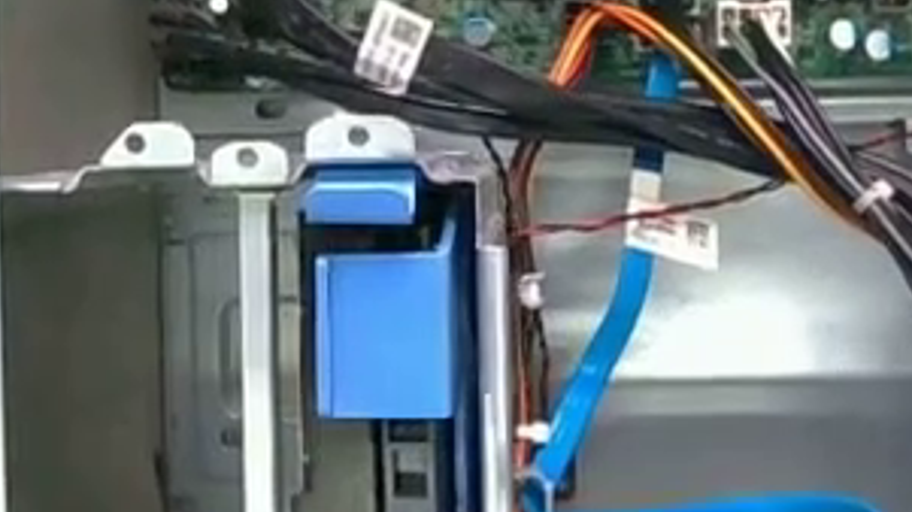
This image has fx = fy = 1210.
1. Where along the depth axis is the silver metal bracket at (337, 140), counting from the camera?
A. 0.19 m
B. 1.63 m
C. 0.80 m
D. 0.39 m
A
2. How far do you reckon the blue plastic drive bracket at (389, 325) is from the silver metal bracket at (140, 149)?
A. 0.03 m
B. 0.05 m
B
